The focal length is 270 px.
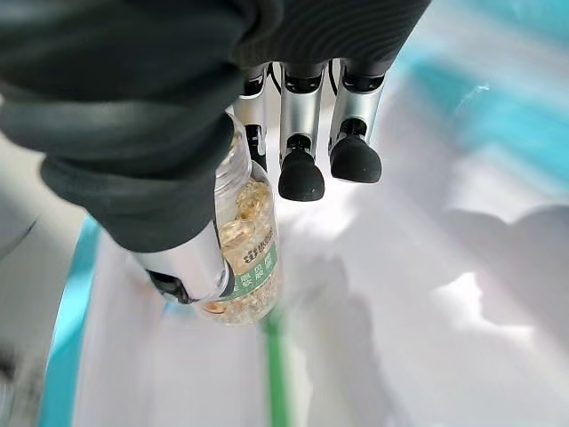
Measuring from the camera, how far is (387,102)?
364 mm
